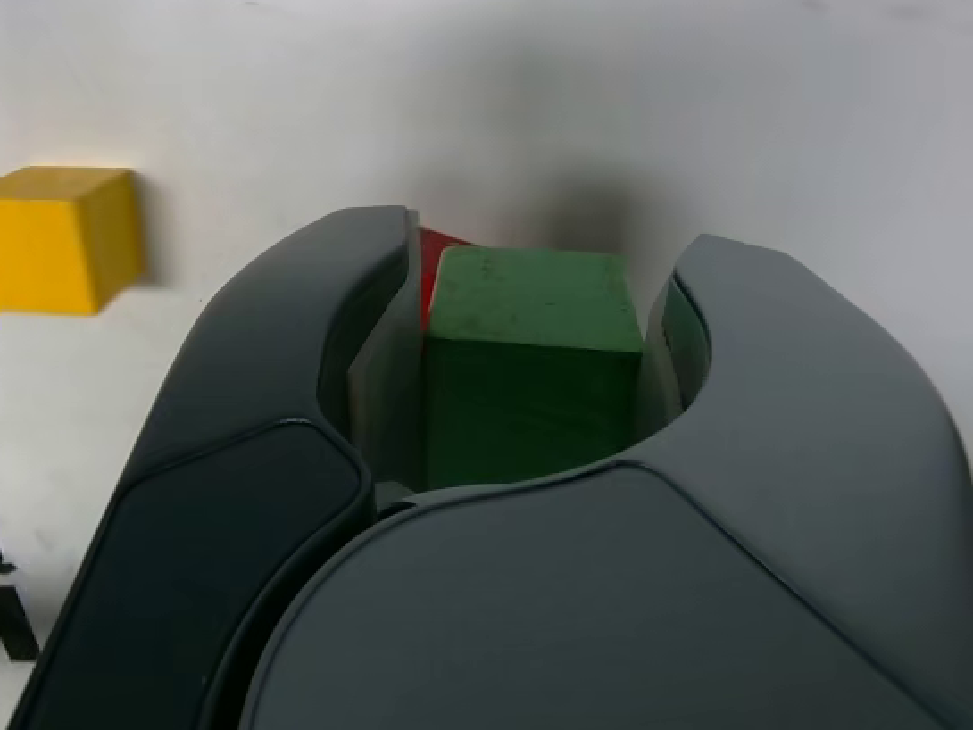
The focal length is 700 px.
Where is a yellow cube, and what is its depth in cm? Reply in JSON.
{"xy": [52, 238], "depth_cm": 22.5}
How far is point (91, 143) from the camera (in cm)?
24.9
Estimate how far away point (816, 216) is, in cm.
23.7
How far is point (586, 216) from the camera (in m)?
0.244
